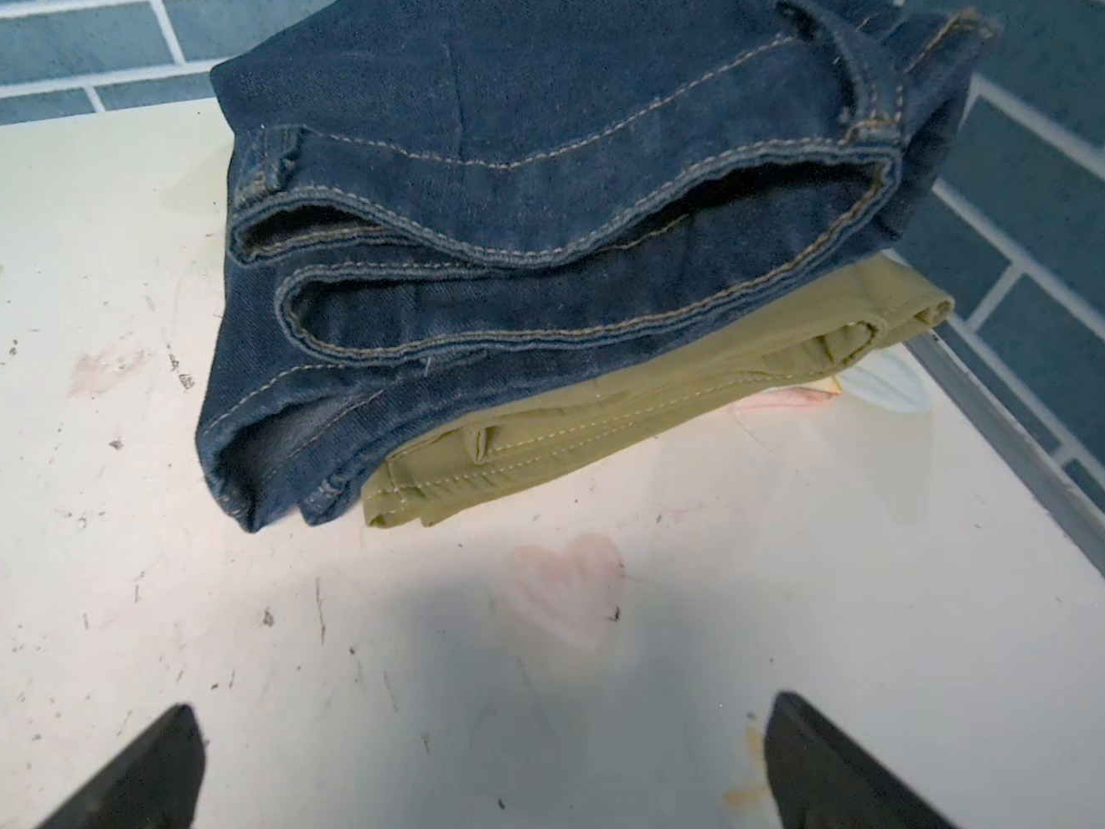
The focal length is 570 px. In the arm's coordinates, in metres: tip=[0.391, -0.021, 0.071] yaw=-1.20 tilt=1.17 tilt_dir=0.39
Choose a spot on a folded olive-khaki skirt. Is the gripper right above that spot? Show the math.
Folded olive-khaki skirt: at (614, 410)
Going straight down, the gripper lands at: (479, 789)
Offset right in the image: about 0.046 m
Offset up in the image: about 0.095 m
Image right, in the arm's axes = (cos(yaw), sin(yaw)) = (cos(-1.20), sin(-1.20)) = (0.362, -0.932)
Image up, in the arm's axes = (-sin(yaw), cos(yaw)) = (0.932, 0.362)
Move = offset right * image right + offset up * image up = 0.046 * (0.362, -0.932) + 0.095 * (0.932, 0.362) = (0.105, -0.008) m
Target = tip + move = (0.391, -0.021) + (0.105, -0.008) = (0.496, -0.029) m
Length of the move = sqrt(0.105^2 + (-0.008)^2) = 0.105 m
Lined up (within 0.02 m)? 0.105 >= 0.02, so no
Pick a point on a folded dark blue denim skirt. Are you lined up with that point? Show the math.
Folded dark blue denim skirt: at (527, 95)
Going straight down, the gripper lands at: (479, 789)
Offset right in the image: about 0.021 m
Offset up in the image: about 0.172 m
Image right, in the arm's axes = (cos(yaw), sin(yaw)) = (cos(-1.20), sin(-1.20)) = (0.362, -0.932)
Image up, in the arm's axes = (-sin(yaw), cos(yaw)) = (0.932, 0.362)
Move = offset right * image right + offset up * image up = 0.021 * (0.362, -0.932) + 0.172 * (0.932, 0.362) = (0.168, 0.043) m
Target = tip + move = (0.391, -0.021) + (0.168, 0.043) = (0.559, 0.022) m
Length of the move = sqrt(0.168^2 + 0.043^2) = 0.173 m
Lined up (within 0.02 m)? 0.173 >= 0.02, so no
